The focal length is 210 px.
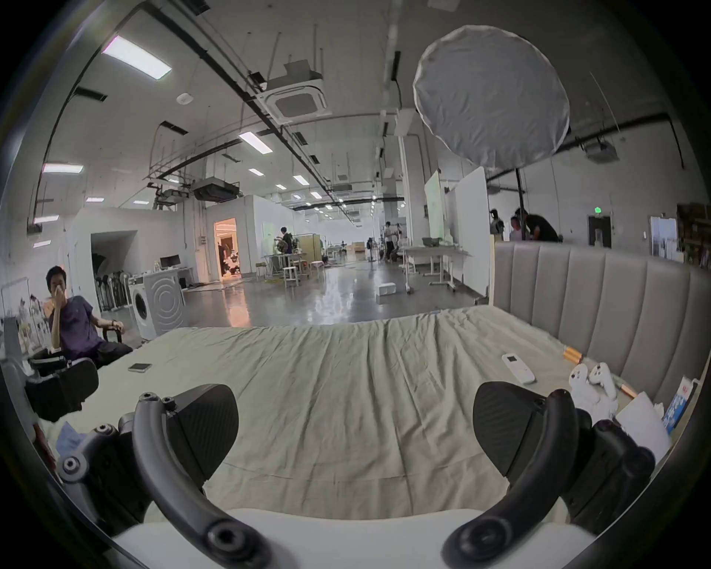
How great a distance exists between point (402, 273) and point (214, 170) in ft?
22.64

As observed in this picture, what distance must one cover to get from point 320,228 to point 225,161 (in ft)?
14.09

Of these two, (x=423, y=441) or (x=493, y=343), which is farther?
(x=493, y=343)

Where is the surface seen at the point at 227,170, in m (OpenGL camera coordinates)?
(-4.498, 4.000, -5.783)

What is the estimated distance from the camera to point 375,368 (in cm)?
60.4

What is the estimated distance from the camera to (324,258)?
695.5 cm

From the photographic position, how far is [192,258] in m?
5.90

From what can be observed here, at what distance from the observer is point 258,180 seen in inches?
267.20

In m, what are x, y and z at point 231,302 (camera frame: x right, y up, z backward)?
(-2.570, -0.376, -3.862)

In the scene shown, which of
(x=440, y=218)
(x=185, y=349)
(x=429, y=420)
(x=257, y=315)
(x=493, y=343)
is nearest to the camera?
(x=429, y=420)

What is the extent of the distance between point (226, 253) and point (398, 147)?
7148 mm

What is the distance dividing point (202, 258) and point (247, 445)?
8058 mm

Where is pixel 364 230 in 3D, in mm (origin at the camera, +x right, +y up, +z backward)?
(304, 1891, -7148)

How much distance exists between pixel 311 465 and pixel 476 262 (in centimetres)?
307.4

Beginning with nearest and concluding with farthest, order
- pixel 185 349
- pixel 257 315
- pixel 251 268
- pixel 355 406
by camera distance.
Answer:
pixel 355 406, pixel 185 349, pixel 257 315, pixel 251 268

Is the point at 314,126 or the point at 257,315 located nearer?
the point at 257,315

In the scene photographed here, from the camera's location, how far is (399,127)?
3.82 metres

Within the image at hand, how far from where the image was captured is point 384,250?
6984 mm

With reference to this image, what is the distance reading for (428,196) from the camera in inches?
165.98

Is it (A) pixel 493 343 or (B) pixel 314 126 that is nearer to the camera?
(A) pixel 493 343

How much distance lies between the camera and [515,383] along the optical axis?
0.41 meters

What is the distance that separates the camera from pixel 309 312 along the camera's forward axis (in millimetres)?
2917

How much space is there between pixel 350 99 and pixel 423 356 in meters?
6.31
